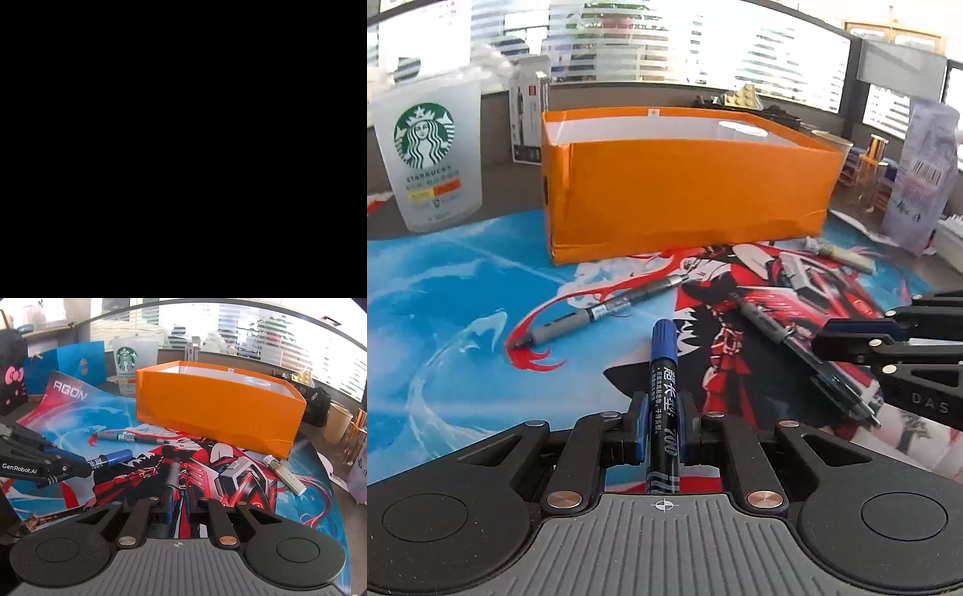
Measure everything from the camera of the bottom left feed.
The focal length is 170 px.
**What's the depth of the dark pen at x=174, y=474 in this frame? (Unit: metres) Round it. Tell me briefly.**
Measured from the camera, the dark pen at x=174, y=474 is 0.22 m away.

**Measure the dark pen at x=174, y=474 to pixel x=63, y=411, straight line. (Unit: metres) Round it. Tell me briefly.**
A straight line from the dark pen at x=174, y=474 to pixel x=63, y=411 would be 0.38 m long.

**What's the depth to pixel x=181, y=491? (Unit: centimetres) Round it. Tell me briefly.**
Pixel x=181, y=491 lies at roughly 20 cm from the camera.

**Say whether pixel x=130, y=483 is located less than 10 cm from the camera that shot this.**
No

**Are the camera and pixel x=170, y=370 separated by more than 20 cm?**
Yes

